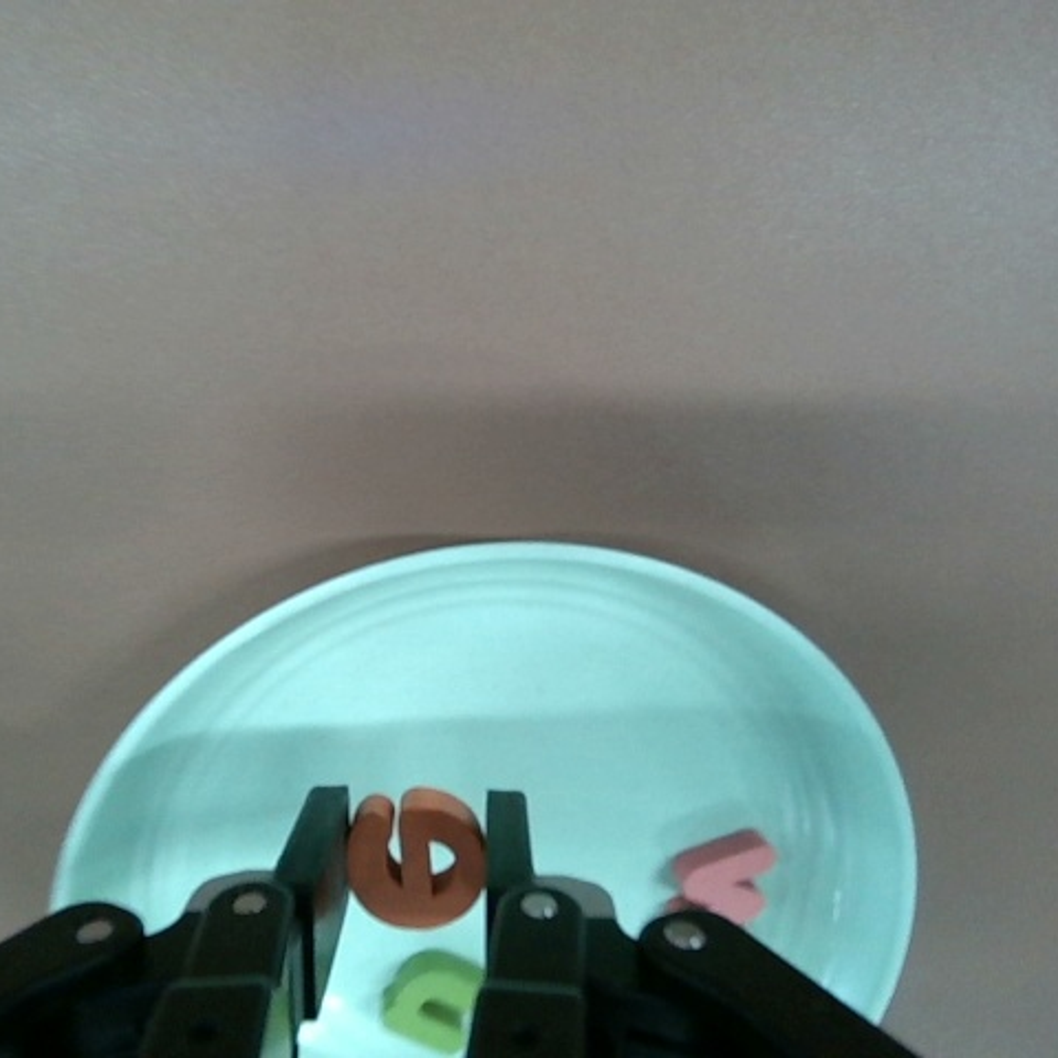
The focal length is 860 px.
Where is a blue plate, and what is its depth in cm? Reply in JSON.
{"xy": [600, 682], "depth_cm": 20.1}
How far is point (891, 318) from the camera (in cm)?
19.3
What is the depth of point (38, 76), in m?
0.163
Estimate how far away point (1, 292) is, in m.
0.173
